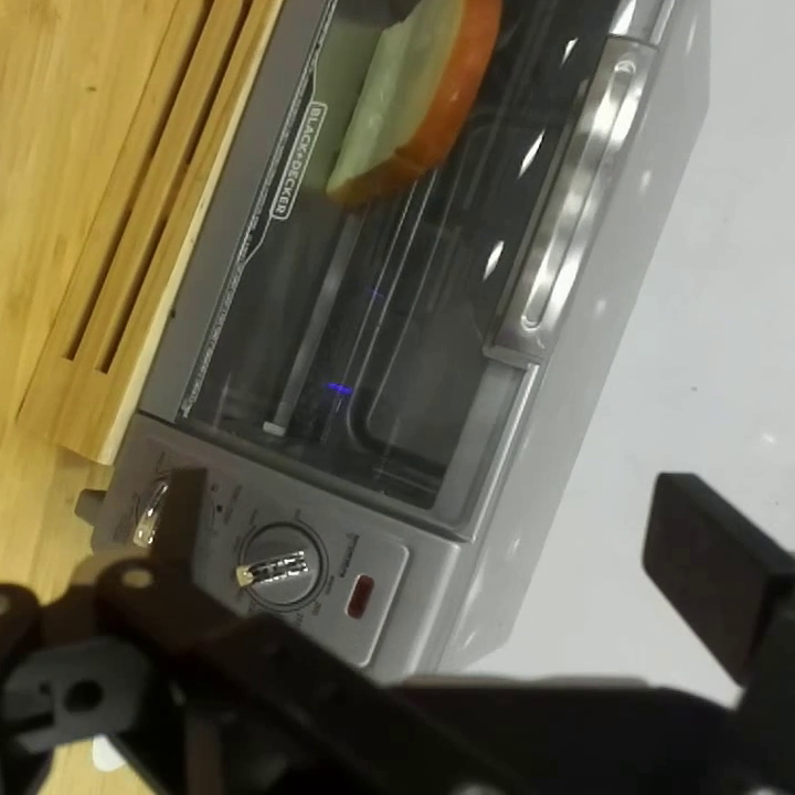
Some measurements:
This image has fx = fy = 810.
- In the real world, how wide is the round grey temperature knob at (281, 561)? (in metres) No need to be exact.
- 0.04 metres
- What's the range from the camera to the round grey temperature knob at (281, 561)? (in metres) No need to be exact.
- 0.37 metres
